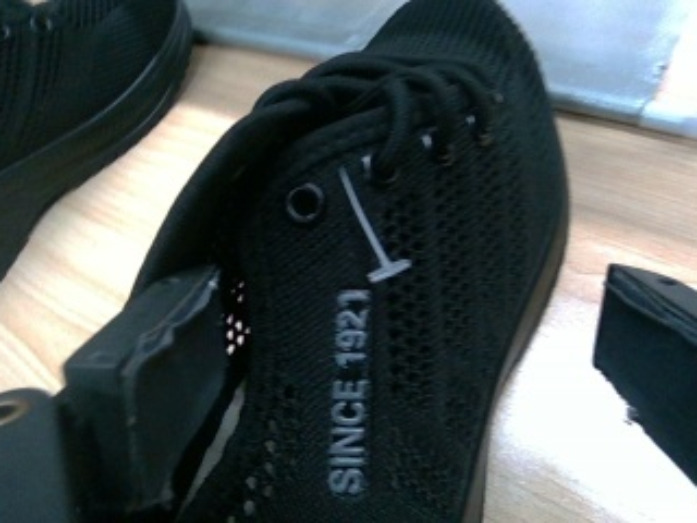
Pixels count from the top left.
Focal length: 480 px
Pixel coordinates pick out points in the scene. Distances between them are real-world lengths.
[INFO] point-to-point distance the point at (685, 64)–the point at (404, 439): 218 mm
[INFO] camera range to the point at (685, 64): 209 mm
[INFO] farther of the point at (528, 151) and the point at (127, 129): the point at (127, 129)
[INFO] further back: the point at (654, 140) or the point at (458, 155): the point at (654, 140)
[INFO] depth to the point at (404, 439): 108 mm
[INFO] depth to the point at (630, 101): 203 mm
